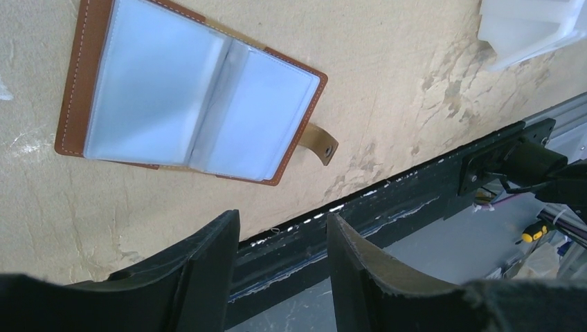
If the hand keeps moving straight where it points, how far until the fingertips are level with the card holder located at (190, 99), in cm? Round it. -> 8
